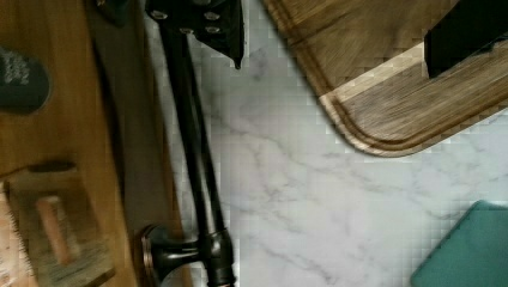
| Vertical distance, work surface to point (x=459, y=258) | 0.035m |
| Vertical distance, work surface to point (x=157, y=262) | 0.095m |
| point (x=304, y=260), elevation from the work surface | 0.000m |
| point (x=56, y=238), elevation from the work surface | 0.171m |
